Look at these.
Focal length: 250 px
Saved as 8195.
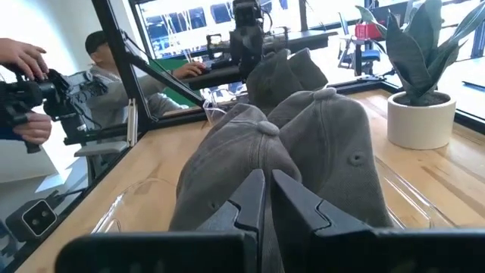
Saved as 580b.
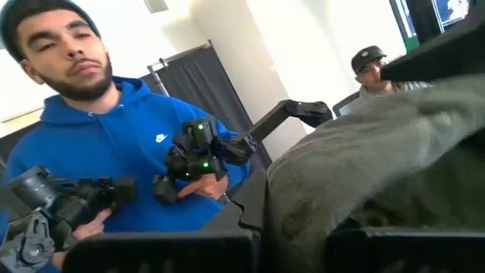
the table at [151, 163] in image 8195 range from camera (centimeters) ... 55
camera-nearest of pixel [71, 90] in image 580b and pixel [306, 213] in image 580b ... pixel [306, 213] in image 580b
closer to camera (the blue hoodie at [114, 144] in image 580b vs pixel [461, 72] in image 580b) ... pixel [461, 72] in image 580b
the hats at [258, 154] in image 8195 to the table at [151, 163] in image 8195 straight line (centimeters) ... 47
